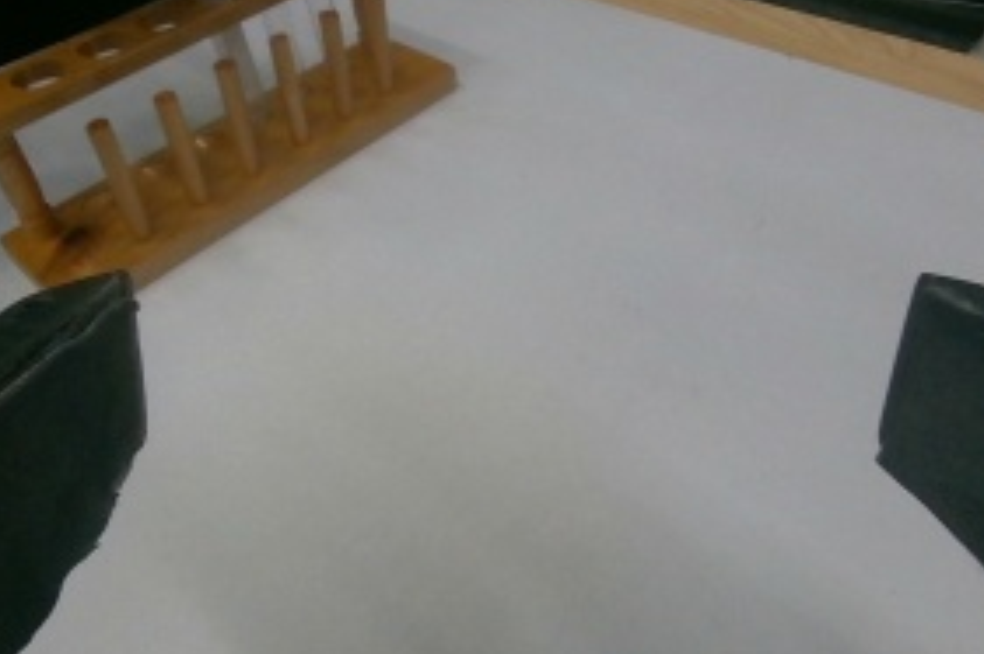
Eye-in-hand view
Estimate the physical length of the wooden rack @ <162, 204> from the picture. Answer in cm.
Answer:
Approximately 19.8 cm.
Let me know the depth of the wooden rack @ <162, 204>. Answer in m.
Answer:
Depth: 0.355 m.
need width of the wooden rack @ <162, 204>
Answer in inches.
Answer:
About 4.2 in, judging by the image.
